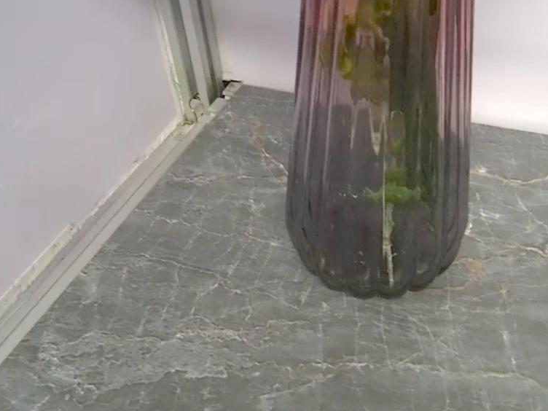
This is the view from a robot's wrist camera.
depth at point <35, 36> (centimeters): 35.0
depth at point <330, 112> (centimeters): 22.7
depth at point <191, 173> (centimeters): 36.9
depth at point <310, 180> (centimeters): 24.9
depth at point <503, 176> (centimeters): 33.3
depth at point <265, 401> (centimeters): 22.3
